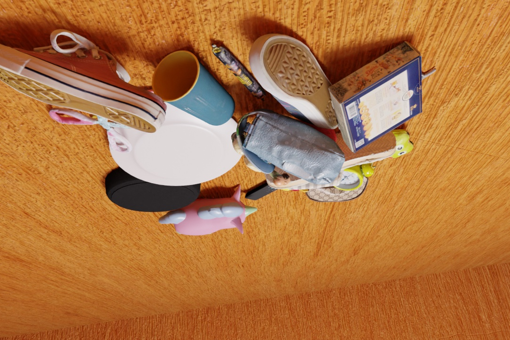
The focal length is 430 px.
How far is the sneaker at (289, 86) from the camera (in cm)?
67.4
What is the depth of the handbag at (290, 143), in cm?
73.9
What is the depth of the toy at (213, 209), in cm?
107.8
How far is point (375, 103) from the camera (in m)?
0.685
